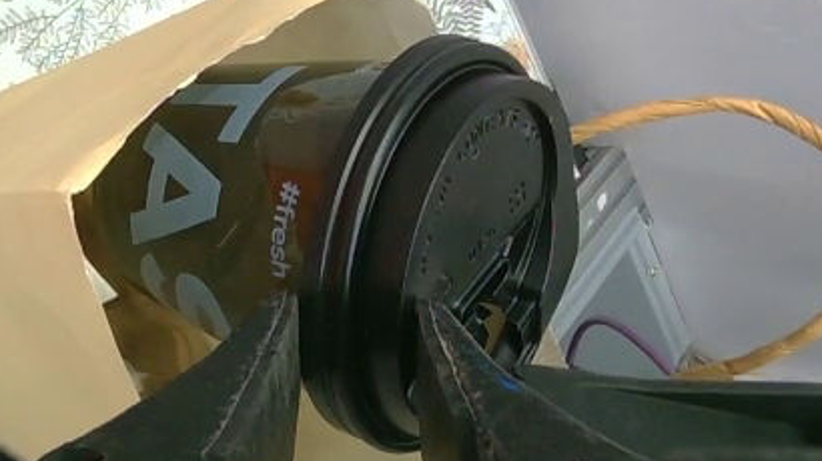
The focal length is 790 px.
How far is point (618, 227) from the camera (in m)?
0.74
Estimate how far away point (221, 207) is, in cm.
16.8
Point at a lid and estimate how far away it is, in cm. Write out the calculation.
Position in the image: (450, 203)
Edges: (392, 448), (493, 47)
Size in pixels = √((493 − 392)² + (448 − 47)²) = 414 px
Real size ≈ 8.3 cm
Depth = focal length × real size / size in pixels = 790 × 8.3 / 414 = 15.8 cm
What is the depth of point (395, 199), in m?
0.14
